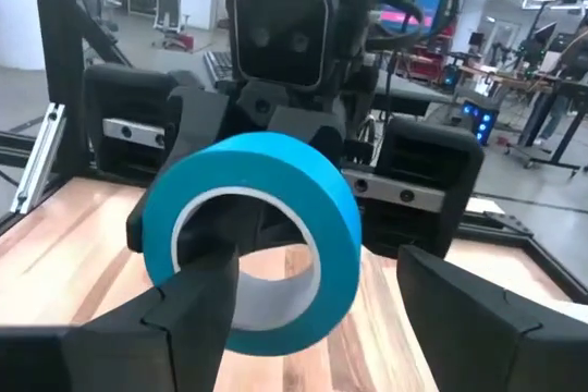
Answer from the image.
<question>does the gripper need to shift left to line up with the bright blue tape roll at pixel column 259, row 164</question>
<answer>Yes</answer>
